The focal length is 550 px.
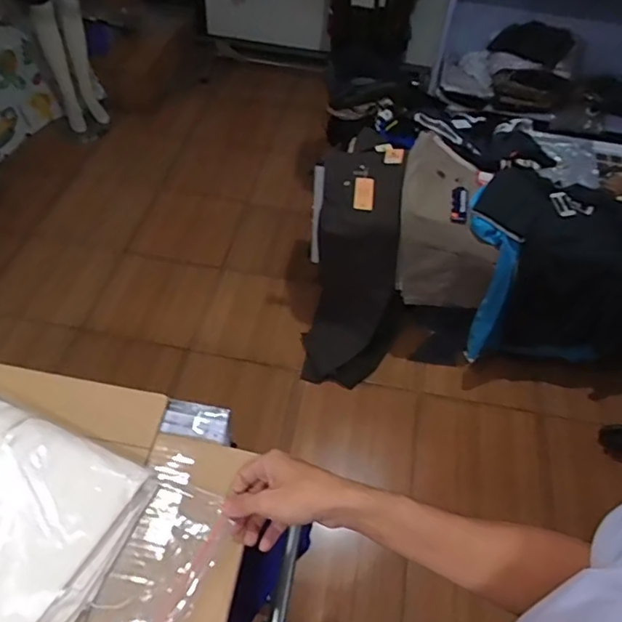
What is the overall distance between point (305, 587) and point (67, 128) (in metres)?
2.187

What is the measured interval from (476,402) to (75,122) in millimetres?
2190

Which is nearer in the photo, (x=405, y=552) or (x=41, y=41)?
(x=405, y=552)

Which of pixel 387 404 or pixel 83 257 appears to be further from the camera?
pixel 83 257

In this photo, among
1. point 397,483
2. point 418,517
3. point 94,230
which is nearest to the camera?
point 418,517

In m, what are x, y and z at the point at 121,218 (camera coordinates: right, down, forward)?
(-0.732, -0.358, 2.111)

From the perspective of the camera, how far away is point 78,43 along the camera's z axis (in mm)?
2325

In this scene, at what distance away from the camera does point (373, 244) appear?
1577mm

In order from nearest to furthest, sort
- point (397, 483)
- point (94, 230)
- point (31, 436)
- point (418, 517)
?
point (418, 517), point (31, 436), point (397, 483), point (94, 230)

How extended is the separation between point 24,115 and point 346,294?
177.7cm

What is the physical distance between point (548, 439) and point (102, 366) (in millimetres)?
1498

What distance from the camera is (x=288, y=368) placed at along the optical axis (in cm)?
187.0

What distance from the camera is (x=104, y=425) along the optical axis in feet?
2.089

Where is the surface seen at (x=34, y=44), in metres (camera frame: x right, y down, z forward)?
(-1.187, -1.144, 2.345)

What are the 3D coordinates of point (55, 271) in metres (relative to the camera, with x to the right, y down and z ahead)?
(-0.952, -0.148, 2.035)

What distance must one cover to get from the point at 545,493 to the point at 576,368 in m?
0.417

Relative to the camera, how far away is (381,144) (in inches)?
68.49

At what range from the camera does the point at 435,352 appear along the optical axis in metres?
2.013

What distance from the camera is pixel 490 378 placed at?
1930 mm

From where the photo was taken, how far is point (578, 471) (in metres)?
1.707

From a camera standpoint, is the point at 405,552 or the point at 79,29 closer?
the point at 405,552

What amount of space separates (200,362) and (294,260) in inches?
24.15

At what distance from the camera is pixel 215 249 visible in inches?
83.70
